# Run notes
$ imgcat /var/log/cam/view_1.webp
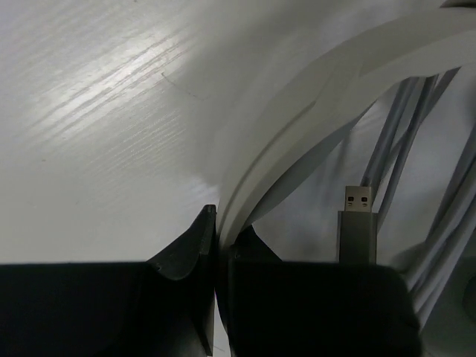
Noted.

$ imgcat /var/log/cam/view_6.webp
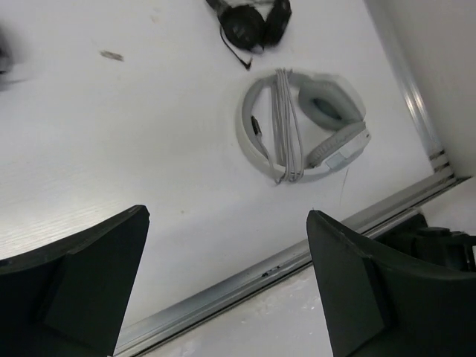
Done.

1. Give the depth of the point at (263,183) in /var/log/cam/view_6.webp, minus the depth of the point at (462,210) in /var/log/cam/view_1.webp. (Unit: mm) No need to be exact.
400 mm
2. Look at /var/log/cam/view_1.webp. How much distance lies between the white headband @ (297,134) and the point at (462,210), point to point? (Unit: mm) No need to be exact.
63 mm
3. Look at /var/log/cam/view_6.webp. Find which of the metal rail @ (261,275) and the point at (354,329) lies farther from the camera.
the metal rail @ (261,275)
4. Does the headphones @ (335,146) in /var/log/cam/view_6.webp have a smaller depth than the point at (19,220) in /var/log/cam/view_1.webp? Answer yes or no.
no
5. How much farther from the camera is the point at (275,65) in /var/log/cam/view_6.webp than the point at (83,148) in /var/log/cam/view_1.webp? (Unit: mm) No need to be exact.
394 mm
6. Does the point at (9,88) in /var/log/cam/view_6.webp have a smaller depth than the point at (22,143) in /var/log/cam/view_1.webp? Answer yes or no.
no
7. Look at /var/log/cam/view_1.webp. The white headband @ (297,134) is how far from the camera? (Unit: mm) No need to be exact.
82 mm
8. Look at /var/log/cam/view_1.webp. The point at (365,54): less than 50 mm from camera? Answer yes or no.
no
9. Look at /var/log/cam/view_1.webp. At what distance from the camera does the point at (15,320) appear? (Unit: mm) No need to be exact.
30 mm
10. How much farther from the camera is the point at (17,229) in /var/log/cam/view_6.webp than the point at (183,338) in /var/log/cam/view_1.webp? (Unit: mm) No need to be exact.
311 mm
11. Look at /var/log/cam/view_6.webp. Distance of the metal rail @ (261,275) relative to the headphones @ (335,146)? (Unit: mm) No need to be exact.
235 mm
